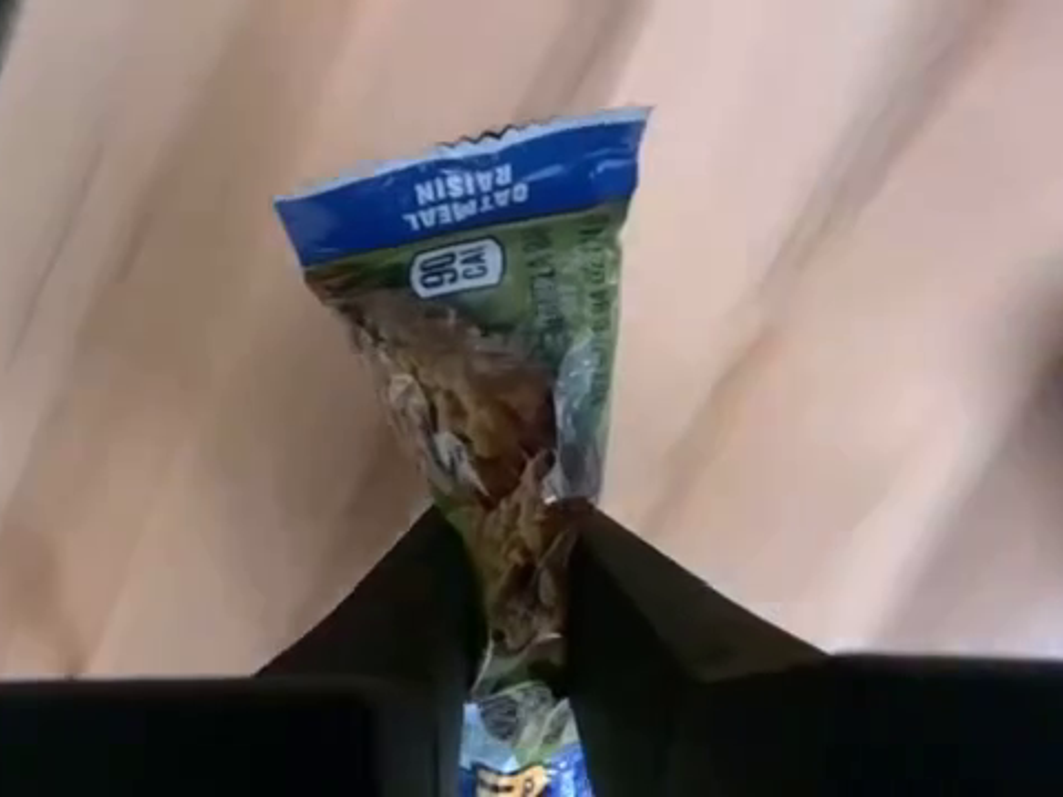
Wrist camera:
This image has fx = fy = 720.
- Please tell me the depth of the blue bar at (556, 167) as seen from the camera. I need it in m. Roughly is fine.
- It's roughly 0.08m from the lens.
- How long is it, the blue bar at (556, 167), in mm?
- Roughly 40mm at its longest.
